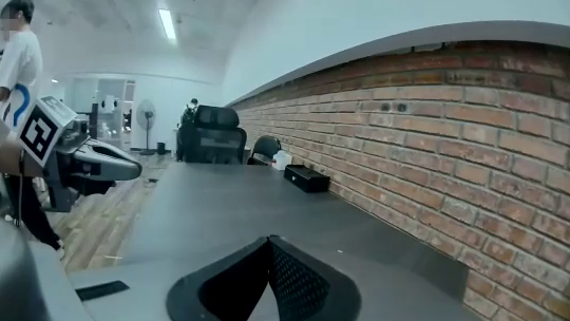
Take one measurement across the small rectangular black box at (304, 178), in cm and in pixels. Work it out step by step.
Actual size ≈ 25.4 cm
Endpoints: (285, 170), (327, 188)
Apparent size = sqrt((327 - 285)^2 + (188 - 170)^2) = 46 px
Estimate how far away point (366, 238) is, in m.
0.431
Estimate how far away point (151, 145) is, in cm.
365.2
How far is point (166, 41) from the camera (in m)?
3.116
